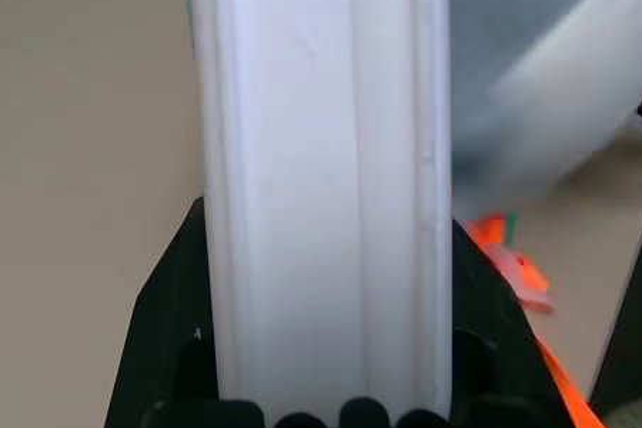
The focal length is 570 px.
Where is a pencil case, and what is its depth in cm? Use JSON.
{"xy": [324, 117], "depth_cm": 6.4}
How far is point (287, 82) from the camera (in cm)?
6.4
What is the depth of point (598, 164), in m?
0.373
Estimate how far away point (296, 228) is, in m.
0.065
